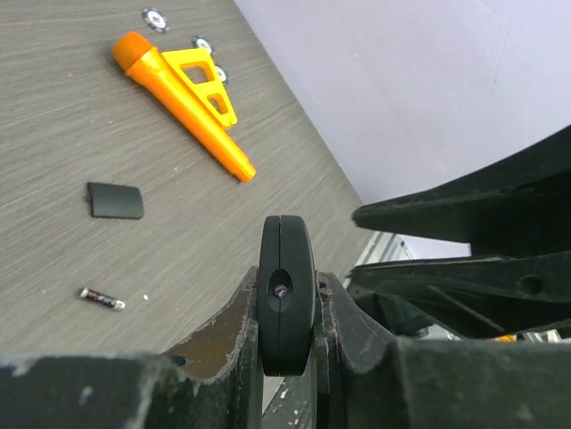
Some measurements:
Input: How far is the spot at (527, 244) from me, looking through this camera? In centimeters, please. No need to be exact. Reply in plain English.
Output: The spot at (527, 244) is at a depth of 21 centimeters.
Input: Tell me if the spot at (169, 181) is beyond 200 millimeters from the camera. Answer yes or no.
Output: Yes.
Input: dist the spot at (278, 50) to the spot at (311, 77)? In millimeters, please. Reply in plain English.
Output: The estimated distance from the spot at (311, 77) to the spot at (278, 50) is 84 millimeters.
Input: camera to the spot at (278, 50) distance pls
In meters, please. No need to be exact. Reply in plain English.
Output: The spot at (278, 50) appears at a camera distance of 0.85 meters.
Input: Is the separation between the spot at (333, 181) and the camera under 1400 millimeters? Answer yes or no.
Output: Yes.
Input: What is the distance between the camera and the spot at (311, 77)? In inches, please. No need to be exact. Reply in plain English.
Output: Looking through the camera, the spot at (311, 77) is about 33 inches away.
